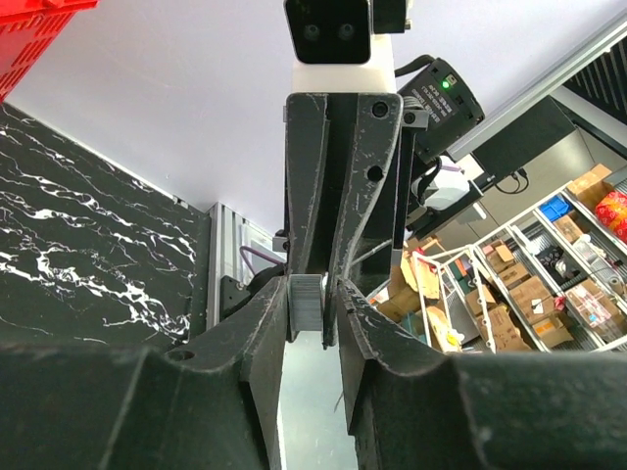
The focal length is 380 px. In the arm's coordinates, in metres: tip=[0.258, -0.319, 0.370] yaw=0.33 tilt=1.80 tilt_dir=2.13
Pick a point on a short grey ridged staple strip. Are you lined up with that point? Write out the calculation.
Short grey ridged staple strip: at (306, 308)
Spot straight below the gripper: (310, 288)
Error right in the image ≈ 0.005 m
Error up in the image ≈ -0.002 m
Image right, in the arm's axes = (cos(yaw), sin(yaw)) = (cos(0.33), sin(0.33)) = (0.946, 0.324)
Image up, in the arm's axes = (-sin(yaw), cos(yaw)) = (-0.324, 0.946)
Move = error right * image right + error up * image up = 0.005 * (0.946, 0.324) + (-0.002) * (-0.324, 0.946) = (0.005, 0.000) m
New position = tip + move = (0.258, -0.319) + (0.005, 0.000) = (0.263, -0.319) m
Length of the move = sqrt(0.005^2 + 0.000^2) = 0.005 m
Lined up (within 0.02 m)? 0.005 < 0.02, so yes
